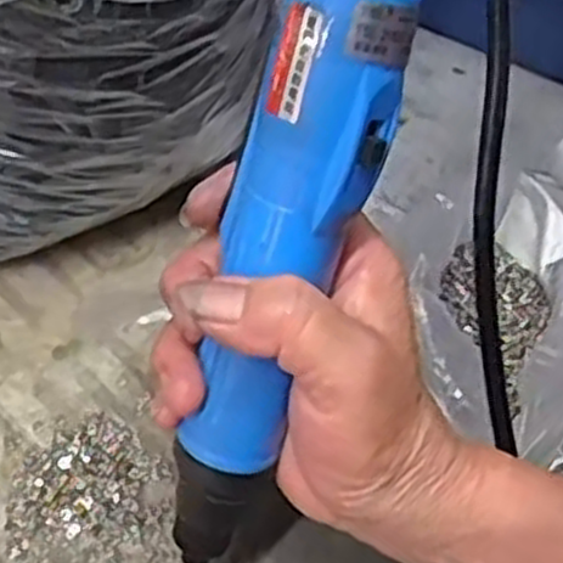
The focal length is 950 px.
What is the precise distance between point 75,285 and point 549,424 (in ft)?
0.734

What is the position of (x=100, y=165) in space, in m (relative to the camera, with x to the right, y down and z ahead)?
(-0.075, -0.048, 0.387)

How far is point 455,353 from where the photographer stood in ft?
1.213

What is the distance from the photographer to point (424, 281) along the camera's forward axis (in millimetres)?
382

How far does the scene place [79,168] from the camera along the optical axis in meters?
0.386

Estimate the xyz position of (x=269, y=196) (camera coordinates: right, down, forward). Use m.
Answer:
(-0.003, -0.024, 0.261)

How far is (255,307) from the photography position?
25.6 centimetres

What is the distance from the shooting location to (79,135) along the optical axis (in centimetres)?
37.0

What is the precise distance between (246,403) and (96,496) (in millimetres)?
122

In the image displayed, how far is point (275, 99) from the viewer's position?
251 mm

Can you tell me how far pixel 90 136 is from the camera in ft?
1.220

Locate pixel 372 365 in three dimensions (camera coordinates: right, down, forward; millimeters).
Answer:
(24, 22, 260)

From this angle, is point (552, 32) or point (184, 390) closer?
point (184, 390)

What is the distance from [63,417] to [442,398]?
16.3cm

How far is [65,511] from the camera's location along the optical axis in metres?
0.383

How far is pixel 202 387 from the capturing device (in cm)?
28.8

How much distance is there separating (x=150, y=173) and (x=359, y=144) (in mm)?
176

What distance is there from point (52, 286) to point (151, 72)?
0.141m

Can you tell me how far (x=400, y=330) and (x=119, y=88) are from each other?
0.484 ft
